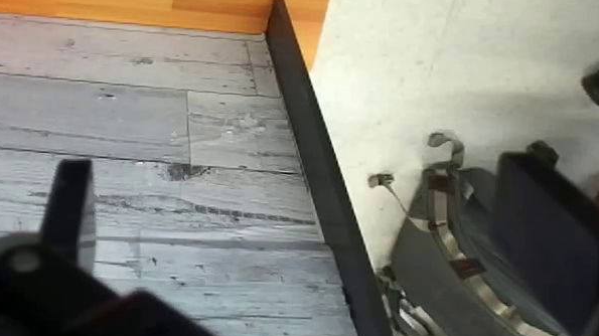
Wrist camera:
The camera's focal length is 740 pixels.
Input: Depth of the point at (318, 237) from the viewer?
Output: 1.8 feet.
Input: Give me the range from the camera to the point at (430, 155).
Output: 5.3 feet.
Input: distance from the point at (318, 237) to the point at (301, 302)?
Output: 0.2 feet.
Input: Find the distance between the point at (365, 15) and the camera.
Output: 4.5 feet.
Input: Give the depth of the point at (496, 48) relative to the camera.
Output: 4.8 feet.
